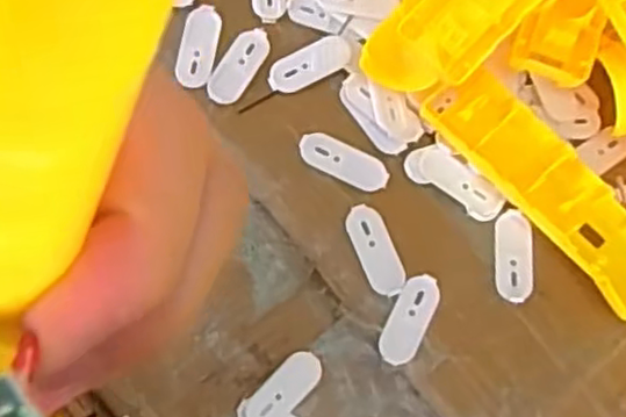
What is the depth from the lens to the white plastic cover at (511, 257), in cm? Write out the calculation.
Opposite edges: (512, 209), (515, 305)
Physical span across the line of sight ≈ 5.2 cm
Span in the image = sqrt((515 - 512)^2 + (305 - 209)^2) = 96 px
Focal length ≈ 770 px
Depth = focal length * physical span / span in the image = 770 * 5.2 / 96 = 41.7 cm
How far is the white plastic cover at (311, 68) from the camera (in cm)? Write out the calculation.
Opposite edges: (268, 84), (353, 46)
Physical span across the line of sight ≈ 5.3 cm
Span in the image = sqrt((353 - 268)^2 + (84 - 46)^2) = 93 px
Depth = focal length * physical span / span in the image = 770 * 5.3 / 93 = 43.9 cm
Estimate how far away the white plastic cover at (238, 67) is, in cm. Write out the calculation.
Opposite edges: (263, 29), (215, 103)
Physical span across the line of sight ≈ 4.9 cm
Span in the image = sqrt((263 - 215)^2 + (103 - 29)^2) = 88 px
Depth = focal length * physical span / span in the image = 770 * 4.9 / 88 = 42.9 cm
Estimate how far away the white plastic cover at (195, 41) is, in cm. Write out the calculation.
Opposite edges: (206, 4), (189, 89)
Physical span across the line of sight ≈ 4.9 cm
Span in the image = sqrt((206 - 189)^2 + (89 - 4)^2) = 87 px
Depth = focal length * physical span / span in the image = 770 * 4.9 / 87 = 43.4 cm
